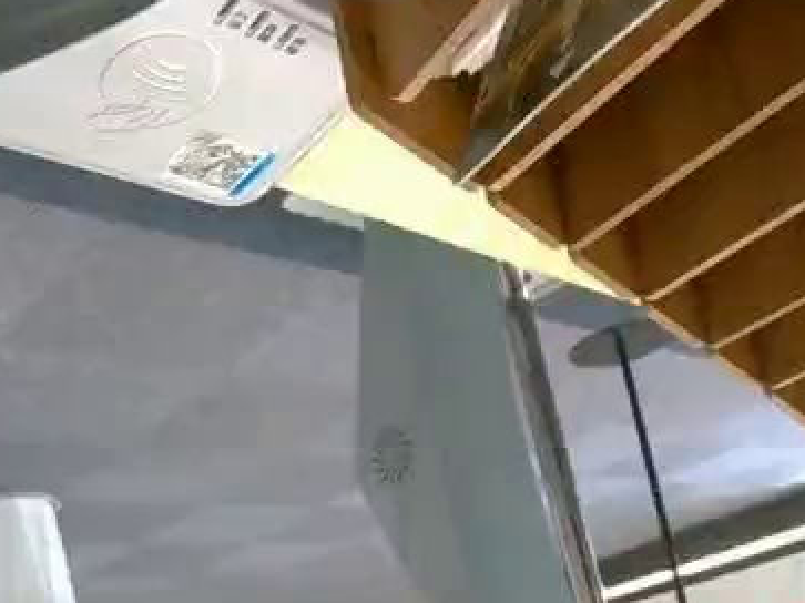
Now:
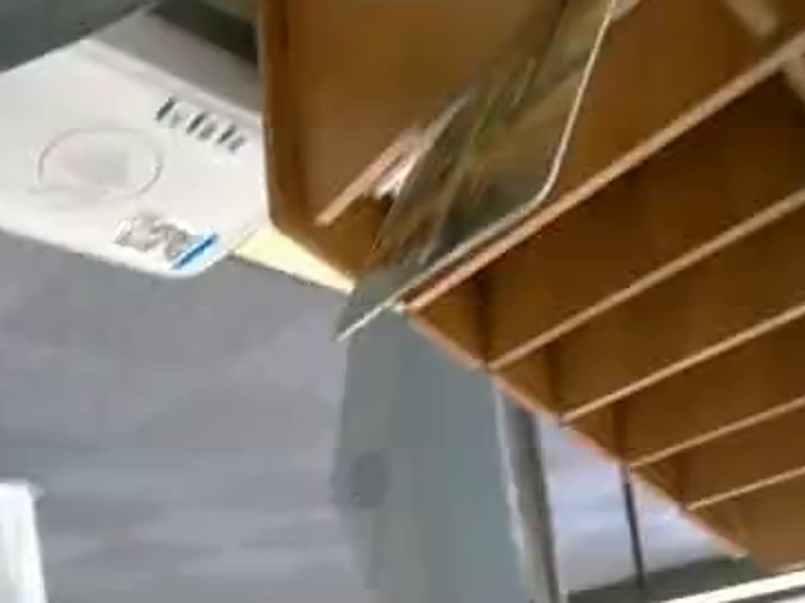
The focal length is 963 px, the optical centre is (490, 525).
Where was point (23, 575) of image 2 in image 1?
[52, 586]
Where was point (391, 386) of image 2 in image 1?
[406, 359]
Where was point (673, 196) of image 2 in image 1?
[763, 35]
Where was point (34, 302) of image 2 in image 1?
[41, 309]
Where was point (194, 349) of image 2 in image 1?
[202, 343]
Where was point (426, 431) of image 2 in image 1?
[445, 400]
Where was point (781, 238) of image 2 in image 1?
out of view
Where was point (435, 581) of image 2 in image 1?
[468, 549]
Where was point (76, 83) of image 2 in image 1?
out of view
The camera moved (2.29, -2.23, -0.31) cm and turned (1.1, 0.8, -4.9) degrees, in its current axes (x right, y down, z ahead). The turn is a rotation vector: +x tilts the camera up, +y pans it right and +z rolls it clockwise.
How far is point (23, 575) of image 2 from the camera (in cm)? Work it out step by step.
Same point in image 1: (52, 586)
Lens distortion: small
With the camera's turn undone = (52, 586) rotated by (-1.1, -0.8, 4.9) degrees = (31, 566)
Disparity in y = 566 - 575 = -9 px, too small to triangulate
Depth ~ 256.8 cm
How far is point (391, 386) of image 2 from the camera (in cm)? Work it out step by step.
Same point in image 1: (406, 359)
Lens distortion: small
With the camera's turn undone = (406, 359) rotated by (-1.1, -0.8, 4.9) degrees = (406, 371)
Disparity in x = 406 - 391 = 15 px
Pixels from centre = 406 - 490 = -84 px
Depth = (focal length * move right - pixels from centre * move ahead) / disparity = (963 * 2.29 - (-84) * (-0.31)) / 15 = (2205.27 - 26.04) / 15 = 2179.23 / 15 = 145.3 cm
